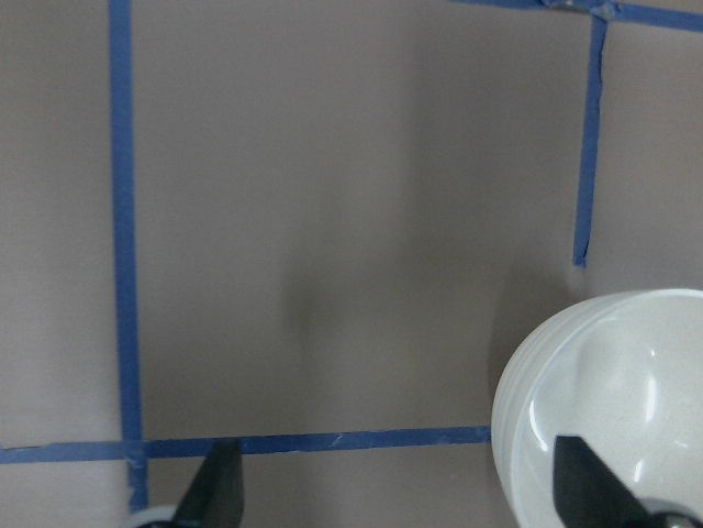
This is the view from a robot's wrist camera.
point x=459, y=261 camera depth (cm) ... 27.9
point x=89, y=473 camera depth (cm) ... 25.8
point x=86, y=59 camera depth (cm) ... 23.7
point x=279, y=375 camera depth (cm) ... 26.8
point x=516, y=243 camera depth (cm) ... 28.3
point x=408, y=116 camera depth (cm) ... 26.6
